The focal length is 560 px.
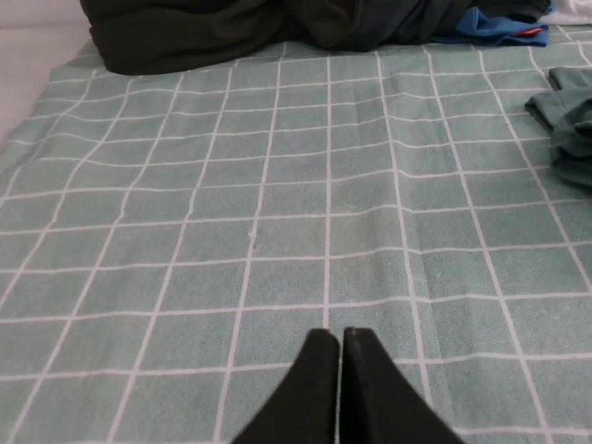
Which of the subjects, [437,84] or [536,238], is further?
[437,84]

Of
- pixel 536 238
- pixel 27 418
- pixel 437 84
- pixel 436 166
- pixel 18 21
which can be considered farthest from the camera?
pixel 18 21

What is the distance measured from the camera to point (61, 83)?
57.5 centimetres

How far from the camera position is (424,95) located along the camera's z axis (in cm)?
48.2

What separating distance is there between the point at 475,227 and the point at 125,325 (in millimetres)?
214

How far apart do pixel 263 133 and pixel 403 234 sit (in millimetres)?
172

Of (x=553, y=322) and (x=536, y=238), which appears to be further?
(x=536, y=238)

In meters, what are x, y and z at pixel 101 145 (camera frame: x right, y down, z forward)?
(-0.159, -0.062, 0.469)

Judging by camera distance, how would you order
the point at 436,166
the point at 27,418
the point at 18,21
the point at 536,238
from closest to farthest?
1. the point at 27,418
2. the point at 536,238
3. the point at 436,166
4. the point at 18,21

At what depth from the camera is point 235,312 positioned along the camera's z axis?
1.007ft

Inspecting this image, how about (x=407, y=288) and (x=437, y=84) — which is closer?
(x=407, y=288)

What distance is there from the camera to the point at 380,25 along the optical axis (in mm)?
542

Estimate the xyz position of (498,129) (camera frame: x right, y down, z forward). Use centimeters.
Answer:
(15.8, -7.2, 42.7)

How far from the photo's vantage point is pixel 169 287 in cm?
32.9

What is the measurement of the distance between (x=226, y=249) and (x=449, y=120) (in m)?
0.216

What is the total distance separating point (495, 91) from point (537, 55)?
8.6cm

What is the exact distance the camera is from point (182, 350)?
29.1 cm

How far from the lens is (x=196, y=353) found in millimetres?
288

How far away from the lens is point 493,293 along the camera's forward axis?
29.7 cm

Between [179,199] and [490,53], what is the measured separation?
1.097ft

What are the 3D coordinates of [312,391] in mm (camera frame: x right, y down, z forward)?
(3, 27, 87)

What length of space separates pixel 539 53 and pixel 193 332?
1.391 feet

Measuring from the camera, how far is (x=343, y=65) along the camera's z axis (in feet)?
1.771
